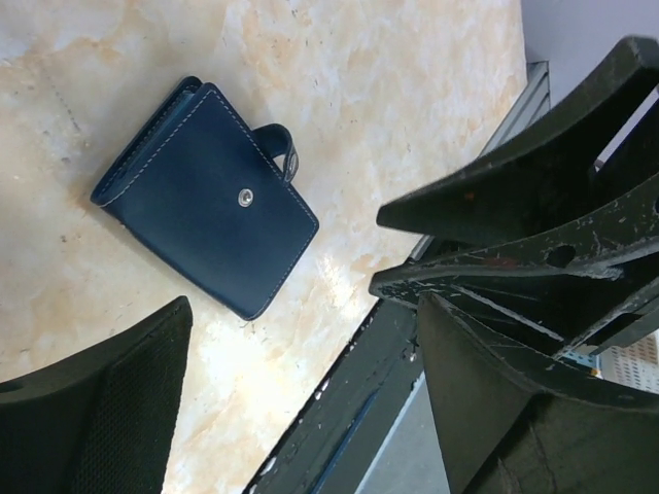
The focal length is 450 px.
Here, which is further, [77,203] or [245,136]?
[245,136]

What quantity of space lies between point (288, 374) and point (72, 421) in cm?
23.9

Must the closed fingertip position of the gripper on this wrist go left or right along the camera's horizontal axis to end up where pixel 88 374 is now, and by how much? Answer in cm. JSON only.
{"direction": "left", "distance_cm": 3.7}

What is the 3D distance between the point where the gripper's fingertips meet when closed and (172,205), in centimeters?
8.5

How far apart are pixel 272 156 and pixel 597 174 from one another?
14.7 cm

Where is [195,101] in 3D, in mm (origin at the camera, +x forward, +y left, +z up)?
(194, 60, 64)

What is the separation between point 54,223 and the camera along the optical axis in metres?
0.172

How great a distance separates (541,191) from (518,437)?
141mm

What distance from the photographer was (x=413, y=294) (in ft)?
0.632

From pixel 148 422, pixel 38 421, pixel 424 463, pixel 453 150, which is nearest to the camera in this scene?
pixel 38 421

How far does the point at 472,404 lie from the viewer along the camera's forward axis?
0.330ft

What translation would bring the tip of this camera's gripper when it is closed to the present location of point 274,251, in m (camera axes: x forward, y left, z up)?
(0.093, 0.023, 0.017)

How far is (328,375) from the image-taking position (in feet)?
1.108

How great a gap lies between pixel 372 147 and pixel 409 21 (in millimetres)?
105

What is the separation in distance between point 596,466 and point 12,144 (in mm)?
192

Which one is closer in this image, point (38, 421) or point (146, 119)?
point (38, 421)

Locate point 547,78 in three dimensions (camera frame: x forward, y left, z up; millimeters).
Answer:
(618, -297, 230)

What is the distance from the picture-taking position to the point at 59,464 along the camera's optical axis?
6.5 cm

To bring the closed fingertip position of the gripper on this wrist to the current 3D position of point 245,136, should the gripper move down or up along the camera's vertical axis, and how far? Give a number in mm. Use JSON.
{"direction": "up", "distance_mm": 73}

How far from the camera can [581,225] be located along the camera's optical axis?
0.143m

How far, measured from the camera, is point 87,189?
18.0 cm

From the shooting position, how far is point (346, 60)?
29.5 centimetres

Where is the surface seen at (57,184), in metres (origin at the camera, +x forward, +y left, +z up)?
(0.171, 0.108, 0.025)

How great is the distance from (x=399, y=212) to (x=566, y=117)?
7.9cm

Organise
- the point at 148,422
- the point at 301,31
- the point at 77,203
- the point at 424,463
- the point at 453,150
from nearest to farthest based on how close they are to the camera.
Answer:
the point at 148,422, the point at 77,203, the point at 301,31, the point at 453,150, the point at 424,463

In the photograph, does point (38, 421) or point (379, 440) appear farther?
point (379, 440)

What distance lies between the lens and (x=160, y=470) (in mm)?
110
